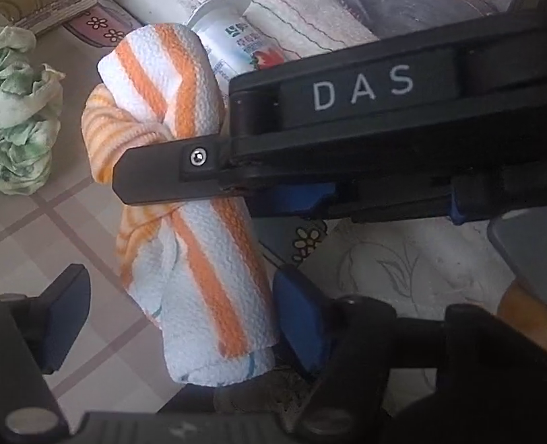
1. I'm trying to figure out if pixel (528, 144) or pixel (44, 220) is closer to the camera. Which?
A) pixel (44, 220)
B) pixel (528, 144)
B
2. Tell me how far into the scene pixel (393, 68) sits, measured from the camera.
A) 8 in
B) 4 in
C) 2 in
B
3. depth from camera for pixel (365, 214)
A) 5 in
B) 7 in
B
4. depth of pixel (436, 4)
A) 16 in
B) 4 in
C) 8 in
D) 2 in
A
5. Compared with pixel (397, 103), is pixel (116, 83) closer to the camera?
A) No
B) Yes
A
6. Please estimate how far pixel (116, 83) lies from pixel (44, 220).
A) 3 in
B) 6 in
A
